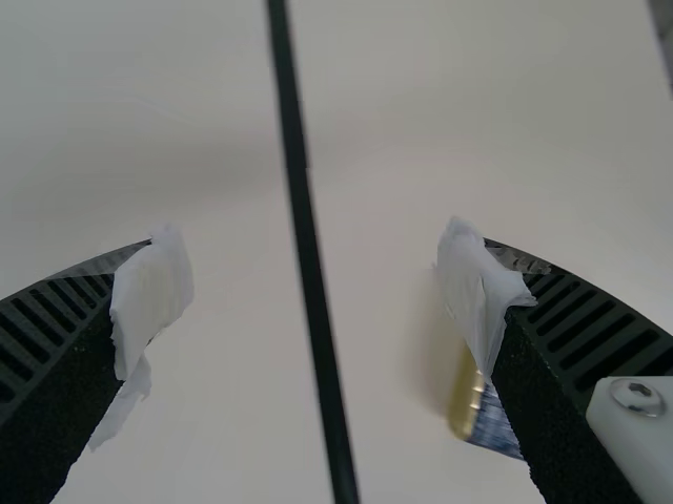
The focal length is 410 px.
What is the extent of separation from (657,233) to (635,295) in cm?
5.3

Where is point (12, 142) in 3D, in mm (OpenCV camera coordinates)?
(-259, -87, 325)

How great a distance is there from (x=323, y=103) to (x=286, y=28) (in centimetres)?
7.3

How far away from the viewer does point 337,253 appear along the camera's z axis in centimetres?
31.4

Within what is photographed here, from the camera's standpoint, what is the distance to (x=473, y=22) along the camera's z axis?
346 millimetres

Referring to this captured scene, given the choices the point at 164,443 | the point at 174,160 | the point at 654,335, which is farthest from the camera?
the point at 174,160

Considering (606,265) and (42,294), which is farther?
(606,265)

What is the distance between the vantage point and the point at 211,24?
34.1 cm

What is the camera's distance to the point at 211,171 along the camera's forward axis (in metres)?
0.323

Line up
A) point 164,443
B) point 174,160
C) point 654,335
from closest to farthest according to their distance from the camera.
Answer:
point 654,335, point 164,443, point 174,160

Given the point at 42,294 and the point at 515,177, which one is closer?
the point at 42,294

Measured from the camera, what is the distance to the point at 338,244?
316 mm

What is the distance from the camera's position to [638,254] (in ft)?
1.042

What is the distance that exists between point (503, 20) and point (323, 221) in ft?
0.759

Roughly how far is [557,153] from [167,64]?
0.325 metres

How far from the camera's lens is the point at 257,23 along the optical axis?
342mm

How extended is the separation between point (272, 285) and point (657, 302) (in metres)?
0.293

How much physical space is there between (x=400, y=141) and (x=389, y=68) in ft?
0.208

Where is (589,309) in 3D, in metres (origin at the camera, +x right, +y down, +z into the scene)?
(0.048, 0.011, 0.079)

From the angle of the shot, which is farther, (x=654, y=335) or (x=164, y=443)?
(x=164, y=443)

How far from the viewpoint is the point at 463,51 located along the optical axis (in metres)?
0.342

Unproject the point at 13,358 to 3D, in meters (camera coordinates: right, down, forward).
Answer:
(-0.054, 0.018, 0.068)

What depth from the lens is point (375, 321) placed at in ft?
1.009
